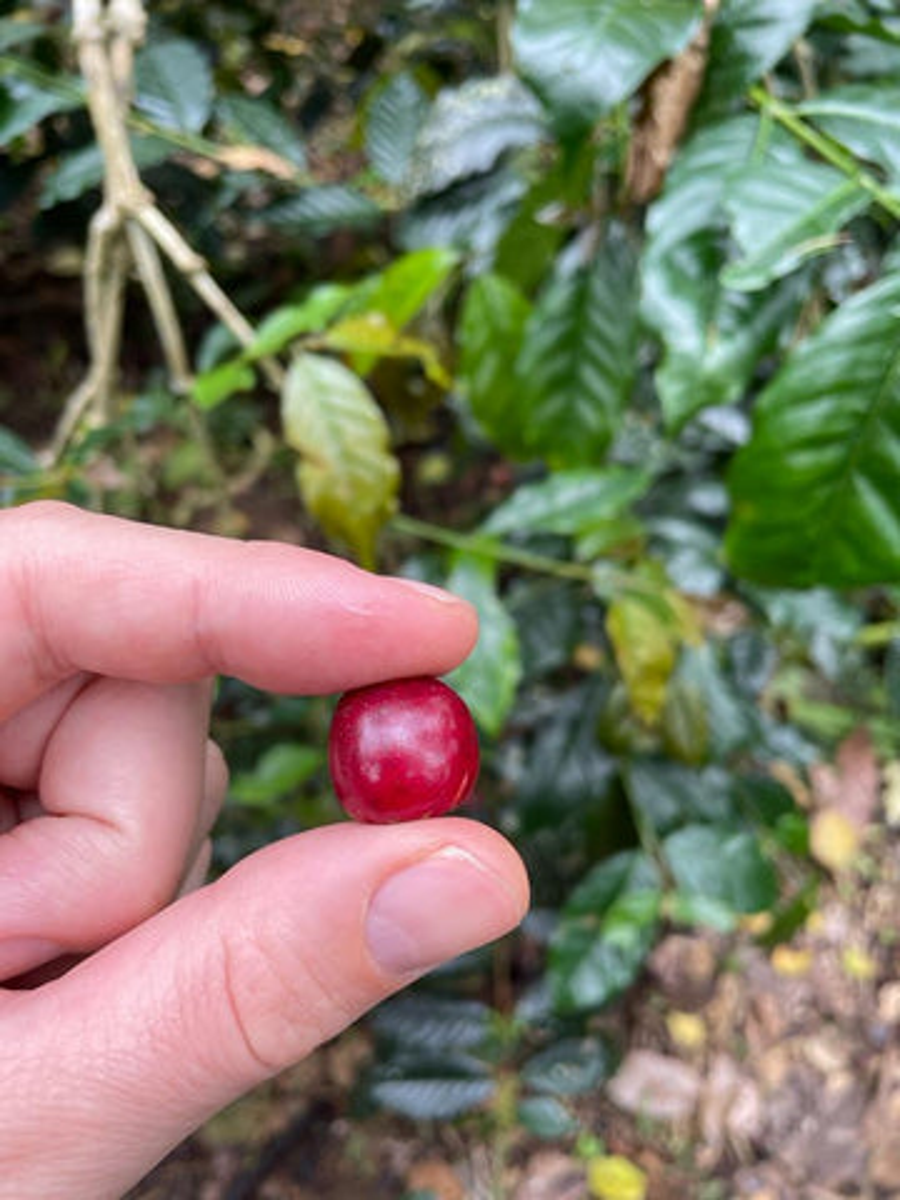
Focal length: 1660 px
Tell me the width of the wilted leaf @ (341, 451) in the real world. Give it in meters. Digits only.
0.031
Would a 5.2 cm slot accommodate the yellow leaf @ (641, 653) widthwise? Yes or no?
yes
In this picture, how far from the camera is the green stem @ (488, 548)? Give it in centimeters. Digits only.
59.3
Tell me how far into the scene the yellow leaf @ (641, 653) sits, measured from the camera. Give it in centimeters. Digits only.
58.9
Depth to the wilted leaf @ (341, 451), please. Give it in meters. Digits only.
0.535
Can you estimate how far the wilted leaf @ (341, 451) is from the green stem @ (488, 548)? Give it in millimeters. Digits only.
81
